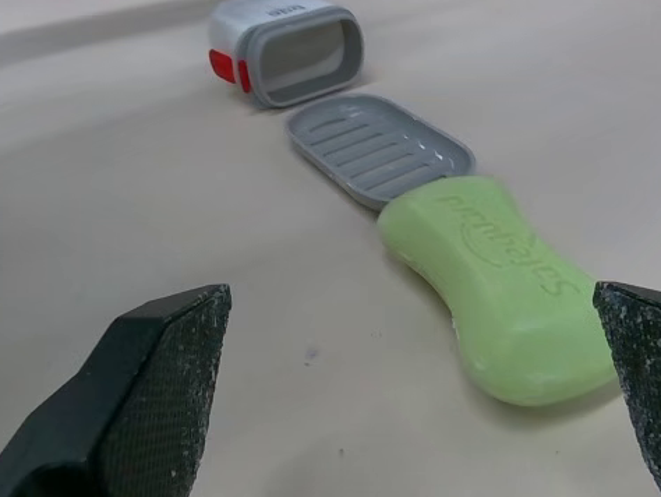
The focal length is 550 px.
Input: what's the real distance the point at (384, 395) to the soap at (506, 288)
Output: roughly 44 millimetres
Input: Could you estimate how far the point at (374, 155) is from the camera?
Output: roughly 236 millimetres
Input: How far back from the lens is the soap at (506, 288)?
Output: roughly 145 millimetres
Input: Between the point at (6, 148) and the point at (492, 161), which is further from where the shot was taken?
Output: the point at (6, 148)
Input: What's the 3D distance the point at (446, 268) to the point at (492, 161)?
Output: roughly 90 millimetres
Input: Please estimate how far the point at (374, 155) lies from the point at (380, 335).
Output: roughly 96 millimetres
